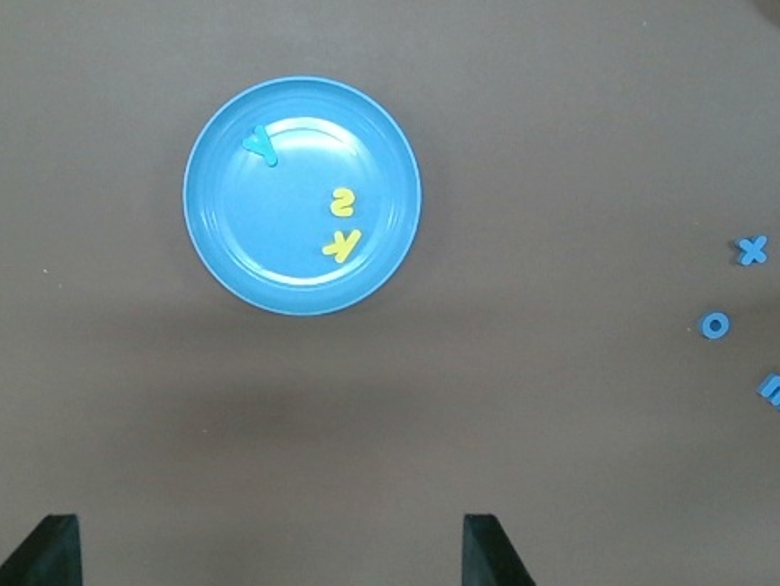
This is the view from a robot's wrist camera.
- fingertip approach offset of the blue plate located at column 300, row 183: 15.8 in
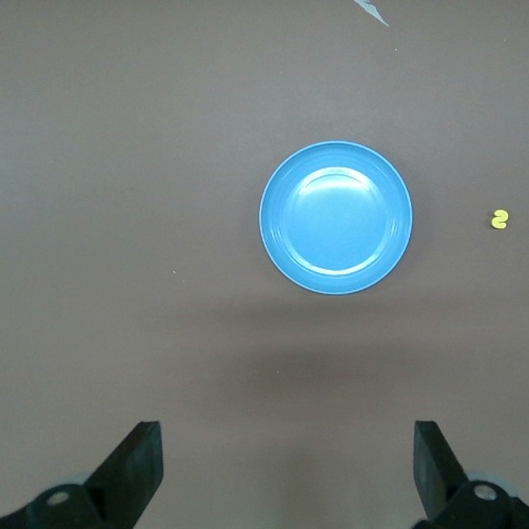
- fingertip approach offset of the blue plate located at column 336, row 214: 16.4 in
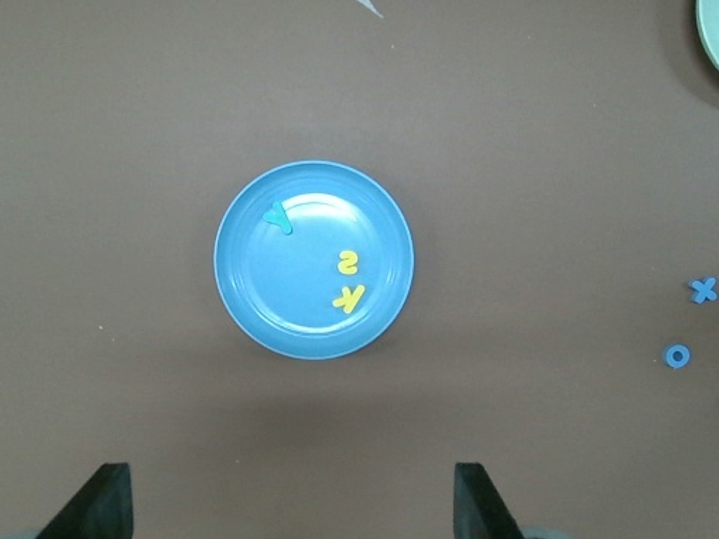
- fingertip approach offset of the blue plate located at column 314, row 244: 15.7 in
